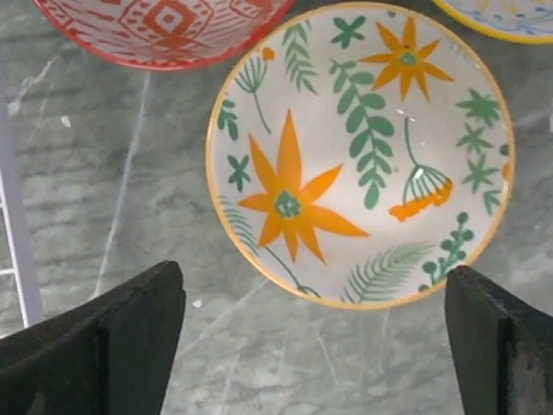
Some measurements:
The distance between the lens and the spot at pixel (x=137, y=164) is 27.6 cm.
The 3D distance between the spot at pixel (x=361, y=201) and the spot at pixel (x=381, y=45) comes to 7.3 cm.
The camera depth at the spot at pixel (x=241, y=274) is 27.7 cm.
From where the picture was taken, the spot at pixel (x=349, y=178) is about 26.2 cm away.
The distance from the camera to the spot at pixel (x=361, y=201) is 26.2 cm.
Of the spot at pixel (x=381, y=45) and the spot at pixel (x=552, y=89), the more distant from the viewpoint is the spot at pixel (x=552, y=89).
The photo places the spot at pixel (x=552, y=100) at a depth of 26.6 cm.
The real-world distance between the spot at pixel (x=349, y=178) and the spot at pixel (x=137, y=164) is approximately 10.2 cm.
